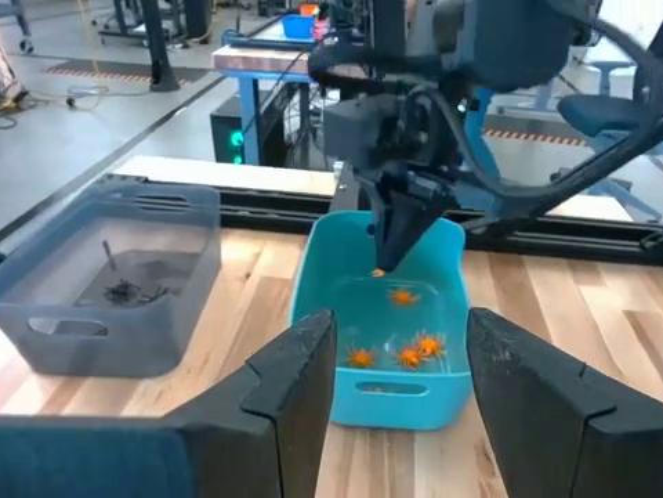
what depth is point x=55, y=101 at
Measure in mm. 3885
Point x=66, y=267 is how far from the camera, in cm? 46.1
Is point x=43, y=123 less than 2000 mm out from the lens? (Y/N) N.
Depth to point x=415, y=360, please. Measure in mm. 385
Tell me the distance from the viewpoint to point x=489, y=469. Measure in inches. 12.1
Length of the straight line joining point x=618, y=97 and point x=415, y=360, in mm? 2640
